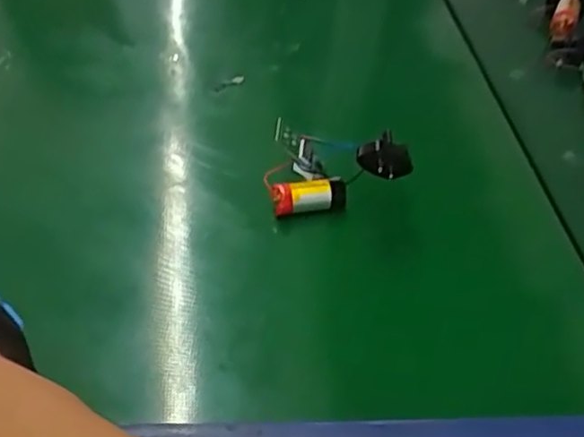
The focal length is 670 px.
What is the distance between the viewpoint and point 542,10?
0.524m

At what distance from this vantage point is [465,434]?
0.751ft

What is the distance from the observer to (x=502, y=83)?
50.6 centimetres

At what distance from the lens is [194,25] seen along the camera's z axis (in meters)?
0.940

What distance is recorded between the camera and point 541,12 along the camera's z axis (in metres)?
0.526

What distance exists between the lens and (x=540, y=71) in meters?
0.491
